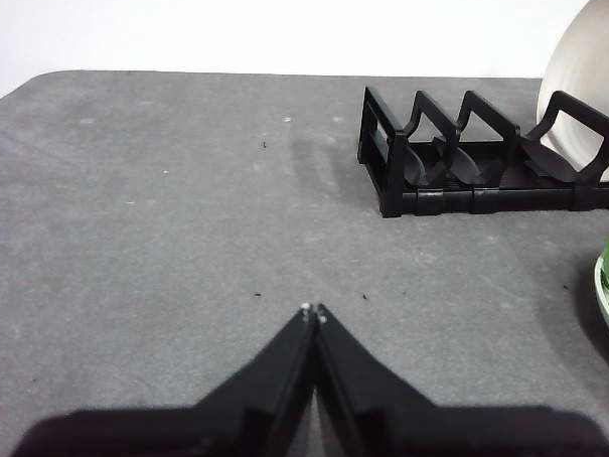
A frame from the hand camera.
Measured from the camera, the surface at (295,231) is 373 millimeters away.
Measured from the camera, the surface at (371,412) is 63 millimeters away.
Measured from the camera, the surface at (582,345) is 282 millimeters away.
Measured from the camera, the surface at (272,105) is 614 millimeters away.
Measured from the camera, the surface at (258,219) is 385 millimeters away.
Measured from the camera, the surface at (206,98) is 627 millimeters away.
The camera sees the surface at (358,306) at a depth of 304 millimeters.
